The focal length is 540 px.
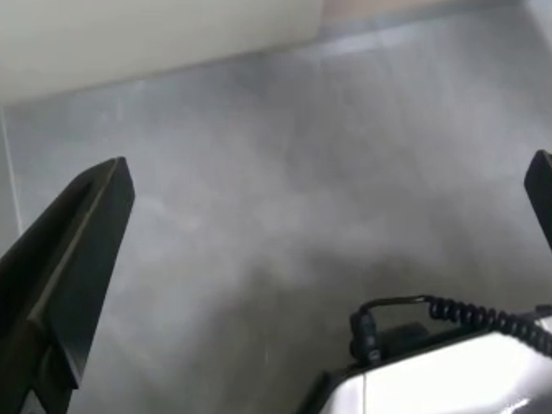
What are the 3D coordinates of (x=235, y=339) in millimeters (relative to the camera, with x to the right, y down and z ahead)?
(-51, 173, 709)

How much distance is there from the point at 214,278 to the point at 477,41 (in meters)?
0.510

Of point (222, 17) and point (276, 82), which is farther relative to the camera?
point (276, 82)

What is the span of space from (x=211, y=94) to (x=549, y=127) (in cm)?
49.9

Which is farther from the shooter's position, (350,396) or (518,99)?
(518,99)

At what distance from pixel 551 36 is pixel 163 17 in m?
0.579

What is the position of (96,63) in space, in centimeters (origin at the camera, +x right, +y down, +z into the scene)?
(-19.5, -15.7, 58.6)

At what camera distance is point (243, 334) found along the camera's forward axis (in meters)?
0.710

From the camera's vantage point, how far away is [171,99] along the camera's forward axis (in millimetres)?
745

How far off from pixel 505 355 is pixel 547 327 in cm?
4.9

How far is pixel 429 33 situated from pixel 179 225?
0.449 m

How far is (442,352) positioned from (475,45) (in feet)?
1.623

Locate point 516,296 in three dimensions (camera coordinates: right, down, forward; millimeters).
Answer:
(337, 125, 737)

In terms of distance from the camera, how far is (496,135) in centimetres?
77.1

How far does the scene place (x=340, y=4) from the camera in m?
0.632

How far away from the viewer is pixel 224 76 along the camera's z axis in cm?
75.2

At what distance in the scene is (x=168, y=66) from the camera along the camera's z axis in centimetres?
63.9

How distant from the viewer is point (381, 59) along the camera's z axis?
76.6 cm

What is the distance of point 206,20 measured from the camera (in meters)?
0.553

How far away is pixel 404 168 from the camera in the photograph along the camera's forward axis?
757 millimetres

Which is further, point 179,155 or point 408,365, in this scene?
point 179,155
